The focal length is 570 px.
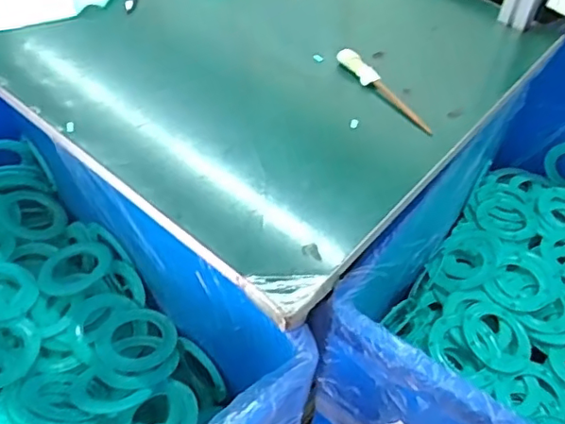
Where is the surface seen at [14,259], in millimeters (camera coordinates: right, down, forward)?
(-407, 71, 889)

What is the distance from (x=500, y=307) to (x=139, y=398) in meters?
0.533

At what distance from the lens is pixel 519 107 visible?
99.6 cm

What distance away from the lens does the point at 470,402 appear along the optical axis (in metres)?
0.509

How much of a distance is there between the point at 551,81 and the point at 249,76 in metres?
0.582

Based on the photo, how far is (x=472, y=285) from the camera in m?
0.869

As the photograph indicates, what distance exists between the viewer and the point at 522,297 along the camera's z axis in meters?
0.857

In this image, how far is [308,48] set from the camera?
3.461ft

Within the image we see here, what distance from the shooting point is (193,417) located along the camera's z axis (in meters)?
0.730

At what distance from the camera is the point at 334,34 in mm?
1003

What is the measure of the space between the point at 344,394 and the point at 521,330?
31.5 centimetres

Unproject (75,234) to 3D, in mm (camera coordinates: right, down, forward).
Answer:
(-351, 38, 983)

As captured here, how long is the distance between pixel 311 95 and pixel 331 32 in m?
0.145

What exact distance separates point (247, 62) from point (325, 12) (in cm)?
23.1

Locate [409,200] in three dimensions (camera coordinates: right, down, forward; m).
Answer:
(0.144, -0.013, 0.630)

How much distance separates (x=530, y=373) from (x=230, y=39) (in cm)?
82.6

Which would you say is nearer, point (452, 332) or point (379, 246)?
point (379, 246)

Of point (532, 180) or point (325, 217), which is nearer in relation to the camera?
point (532, 180)

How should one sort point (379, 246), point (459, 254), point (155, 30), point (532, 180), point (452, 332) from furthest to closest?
1. point (155, 30)
2. point (532, 180)
3. point (459, 254)
4. point (452, 332)
5. point (379, 246)

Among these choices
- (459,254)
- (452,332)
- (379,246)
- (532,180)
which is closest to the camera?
(379,246)

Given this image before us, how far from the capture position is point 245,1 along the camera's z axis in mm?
1085

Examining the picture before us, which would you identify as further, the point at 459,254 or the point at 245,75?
the point at 245,75

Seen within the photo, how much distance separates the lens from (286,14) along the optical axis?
1043 millimetres
